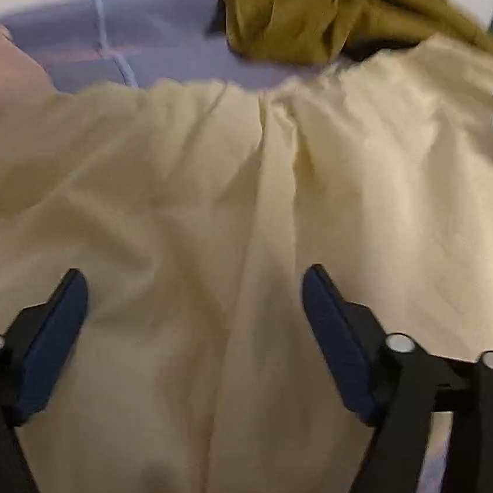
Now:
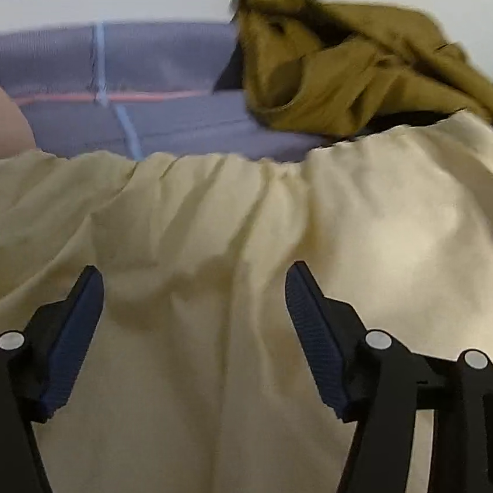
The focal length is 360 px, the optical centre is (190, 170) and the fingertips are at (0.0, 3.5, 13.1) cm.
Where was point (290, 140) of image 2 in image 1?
[271, 70]
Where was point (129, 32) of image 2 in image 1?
out of view
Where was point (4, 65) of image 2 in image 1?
[20, 34]
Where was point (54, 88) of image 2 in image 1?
[64, 49]
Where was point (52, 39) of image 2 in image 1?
[59, 11]
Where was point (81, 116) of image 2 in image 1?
[89, 66]
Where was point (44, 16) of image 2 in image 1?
out of view
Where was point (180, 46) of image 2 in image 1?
[170, 5]
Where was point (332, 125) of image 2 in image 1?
[305, 53]
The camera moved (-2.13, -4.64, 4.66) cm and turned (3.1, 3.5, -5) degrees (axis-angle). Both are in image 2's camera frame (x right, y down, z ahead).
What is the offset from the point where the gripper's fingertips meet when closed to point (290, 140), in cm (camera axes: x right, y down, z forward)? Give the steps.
Match in image 1: (271, 70)
Lens distortion: too large to triangulate
Depth by eye ~ 28.8 cm
Right of the camera ~ 8.3 cm
Down from the camera ~ -2.5 cm
From the fingertips = (right, down, depth) - fingertips = (8.3, -2.5, 28.8) - (0.0, 3.5, 13.1) = (8.3, -6.0, 15.7) cm
If I closed now, would that point be between the fingertips? no
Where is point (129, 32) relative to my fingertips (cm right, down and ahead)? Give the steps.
Match in image 1: out of view, so can't triangulate
Depth by eye ~ 30.4 cm
Right of the camera ~ -5.5 cm
Down from the camera ~ -12.5 cm
From the fingertips = (right, down, depth) - fingertips = (-5.5, -12.5, 30.4) - (0.0, 3.5, 13.1) = (-5.5, -16.0, 17.3) cm
If I closed now, would that point be between the fingertips? no
